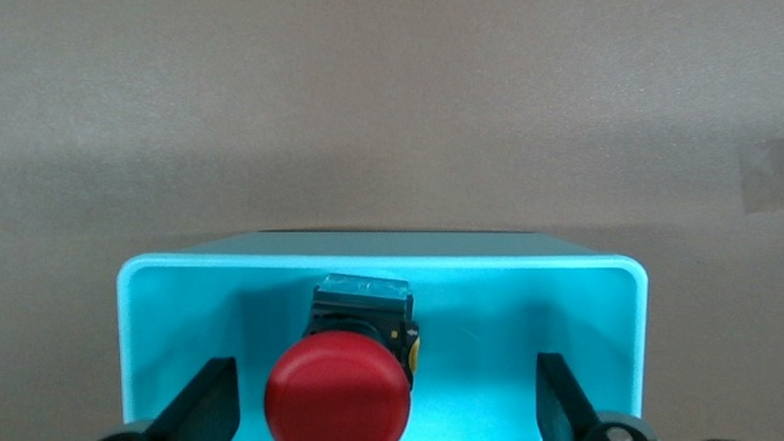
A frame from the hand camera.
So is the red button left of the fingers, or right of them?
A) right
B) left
B)
